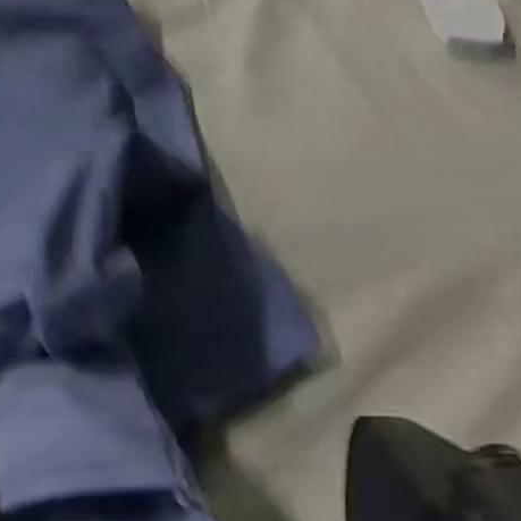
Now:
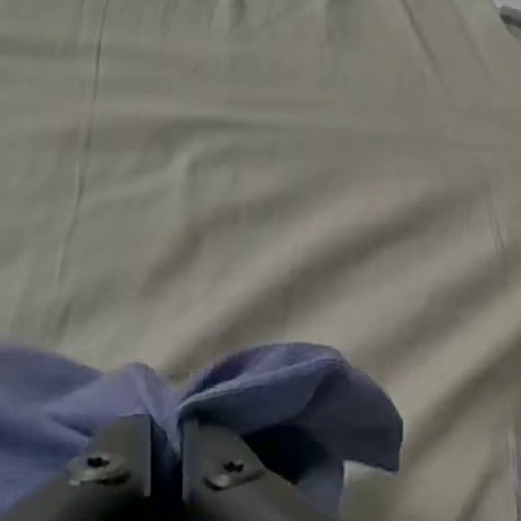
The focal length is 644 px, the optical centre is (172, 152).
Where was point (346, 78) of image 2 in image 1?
[287, 159]
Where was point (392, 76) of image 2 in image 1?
[342, 145]
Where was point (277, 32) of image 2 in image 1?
[191, 113]
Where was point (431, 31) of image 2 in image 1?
[376, 80]
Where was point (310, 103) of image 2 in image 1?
[247, 200]
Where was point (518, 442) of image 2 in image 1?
out of view
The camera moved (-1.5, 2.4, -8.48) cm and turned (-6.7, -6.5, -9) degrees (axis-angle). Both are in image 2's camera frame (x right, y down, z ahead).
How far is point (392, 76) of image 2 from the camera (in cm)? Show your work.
Same point in image 1: (342, 145)
Lens distortion: too large to triangulate
Depth ≈ 38.8 cm
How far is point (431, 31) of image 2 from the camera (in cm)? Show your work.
Same point in image 1: (376, 80)
Lens distortion: too large to triangulate
Depth ≈ 42.1 cm
